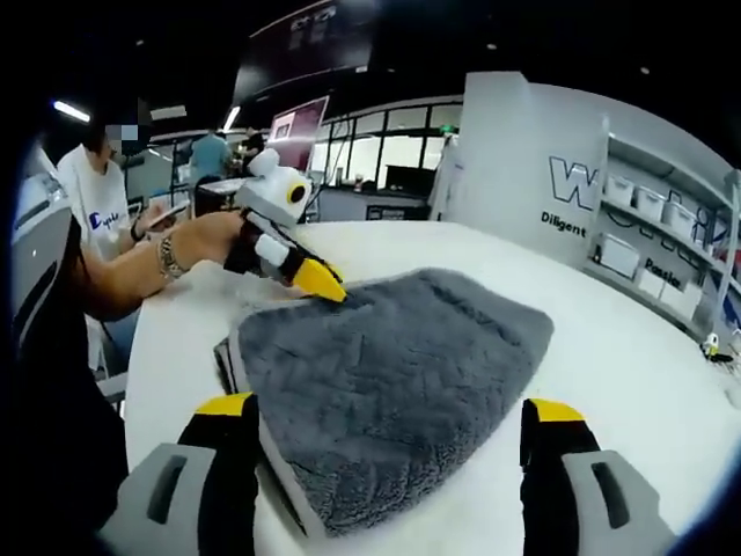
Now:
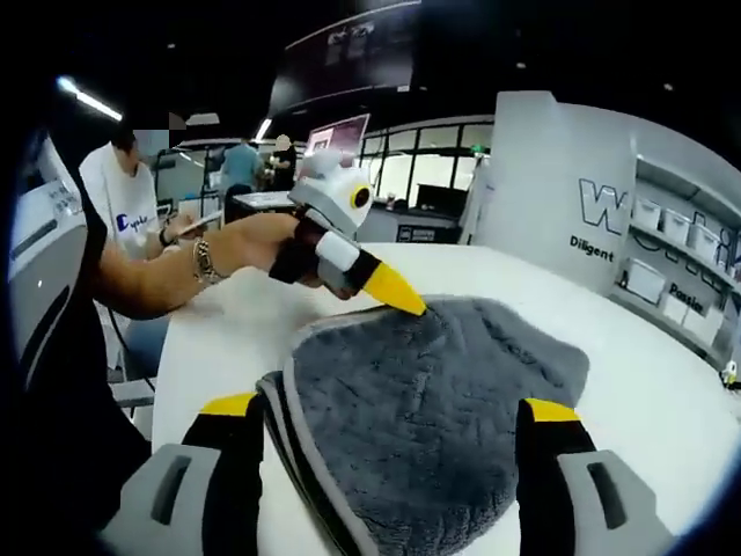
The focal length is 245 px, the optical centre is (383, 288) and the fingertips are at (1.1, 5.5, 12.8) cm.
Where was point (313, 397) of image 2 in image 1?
[254, 364]
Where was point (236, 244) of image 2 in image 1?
[194, 241]
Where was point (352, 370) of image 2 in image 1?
[291, 339]
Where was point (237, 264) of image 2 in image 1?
[196, 258]
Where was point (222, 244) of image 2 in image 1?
[183, 241]
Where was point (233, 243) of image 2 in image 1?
[191, 240]
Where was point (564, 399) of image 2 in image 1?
[522, 358]
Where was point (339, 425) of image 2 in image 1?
[278, 386]
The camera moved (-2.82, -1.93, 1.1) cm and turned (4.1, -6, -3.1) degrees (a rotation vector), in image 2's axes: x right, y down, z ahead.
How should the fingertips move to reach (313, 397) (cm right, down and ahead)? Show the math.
Match in image 1: (254, 364)
Lens distortion: too large to triangulate
Depth: about 15.2 cm
Right of the camera: about -4.9 cm
Down from the camera: about 7.6 cm
Offset = (right, down, depth) - fingertips = (-4.9, 7.6, 15.2) - (1.1, 5.5, 12.8) = (-6.0, 2.1, 2.4) cm
Is that point where the fingertips would close? no
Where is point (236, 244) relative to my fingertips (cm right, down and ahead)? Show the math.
Match in image 1: (194, 241)
Lens distortion: too large to triangulate
Depth: about 23.2 cm
Right of the camera: about -16.2 cm
Down from the camera: about -4.8 cm
Offset = (right, down, depth) - fingertips = (-16.2, -4.8, 23.2) - (1.1, 5.5, 12.8) = (-17.3, -10.3, 10.4) cm
Is that point where the fingertips would close? no
